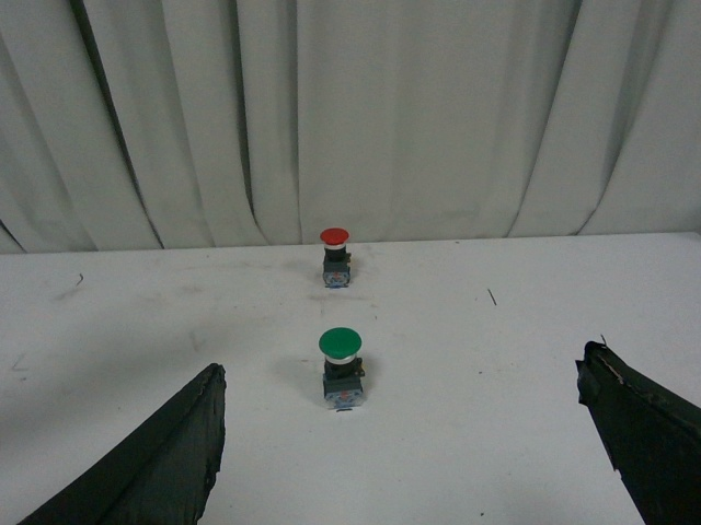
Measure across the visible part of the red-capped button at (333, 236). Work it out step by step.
True span ≈ 3.7 cm
Opposite edges: (320, 236), (348, 236)
Span in the image = 348 - 320 = 28 px
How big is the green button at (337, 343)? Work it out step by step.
True span ≈ 3.5 cm
Opposite edges: (322, 351), (357, 334)
Span in the image = sqrt((357 - 322)^2 + (351 - 334)^2) = 39 px
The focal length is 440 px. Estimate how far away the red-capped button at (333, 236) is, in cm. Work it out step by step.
Depth = focal length * true span / span in the image = 440 * 3.7 / 28 = 58.1 cm
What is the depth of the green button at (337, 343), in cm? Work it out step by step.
Depth = focal length * true span / span in the image = 440 * 3.5 / 39 = 39.5 cm
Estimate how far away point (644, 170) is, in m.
0.628
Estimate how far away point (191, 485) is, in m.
0.081
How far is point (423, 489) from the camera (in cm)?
34.8
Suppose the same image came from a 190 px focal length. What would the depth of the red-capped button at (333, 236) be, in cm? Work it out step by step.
Depth = focal length * true span / span in the image = 190 * 3.7 / 28 = 25.1 cm
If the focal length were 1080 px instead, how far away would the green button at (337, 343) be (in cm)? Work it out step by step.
Depth = focal length * true span / span in the image = 1080 * 3.5 / 39 = 96.9 cm
